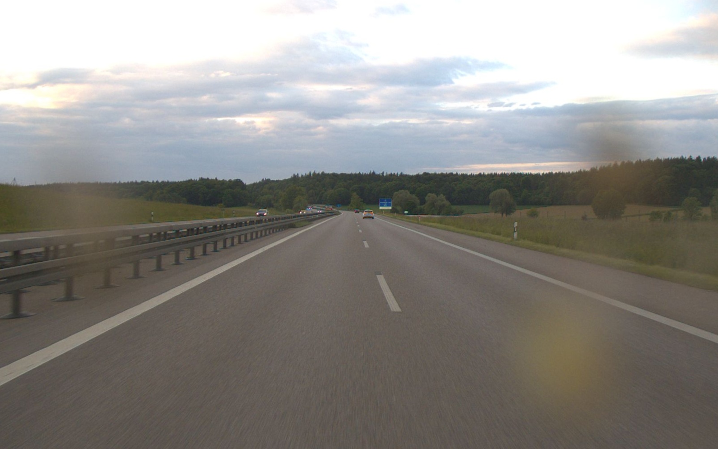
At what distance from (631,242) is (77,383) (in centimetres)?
2294

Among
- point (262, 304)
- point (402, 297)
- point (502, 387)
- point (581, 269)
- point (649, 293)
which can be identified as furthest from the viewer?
point (581, 269)

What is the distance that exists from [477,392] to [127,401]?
2.82 m

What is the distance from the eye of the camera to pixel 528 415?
5.39 meters

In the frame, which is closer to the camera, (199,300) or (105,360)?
(105,360)

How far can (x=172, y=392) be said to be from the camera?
6001mm

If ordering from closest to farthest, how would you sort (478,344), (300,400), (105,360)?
(300,400), (105,360), (478,344)

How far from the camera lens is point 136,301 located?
37.7 feet

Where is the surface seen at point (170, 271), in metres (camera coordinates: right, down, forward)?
(-4.56, 1.09, 17.69)

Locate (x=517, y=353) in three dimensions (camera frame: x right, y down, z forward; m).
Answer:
(1.69, 1.31, 7.72)

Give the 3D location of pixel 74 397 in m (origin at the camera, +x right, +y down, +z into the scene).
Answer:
(-2.24, 1.30, 5.79)

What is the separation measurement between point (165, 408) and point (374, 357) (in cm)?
252

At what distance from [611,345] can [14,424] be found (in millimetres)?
6124

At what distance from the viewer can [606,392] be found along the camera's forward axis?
606cm

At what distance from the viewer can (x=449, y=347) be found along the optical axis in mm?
8012

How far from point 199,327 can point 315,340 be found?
168 cm

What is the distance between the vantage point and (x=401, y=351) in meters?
7.72

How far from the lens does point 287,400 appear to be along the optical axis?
5.74 metres

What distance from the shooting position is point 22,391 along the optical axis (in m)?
6.01

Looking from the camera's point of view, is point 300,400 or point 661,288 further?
point 661,288

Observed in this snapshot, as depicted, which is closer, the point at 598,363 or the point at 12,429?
the point at 12,429

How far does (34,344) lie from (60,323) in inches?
66.2

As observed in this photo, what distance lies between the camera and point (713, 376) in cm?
674
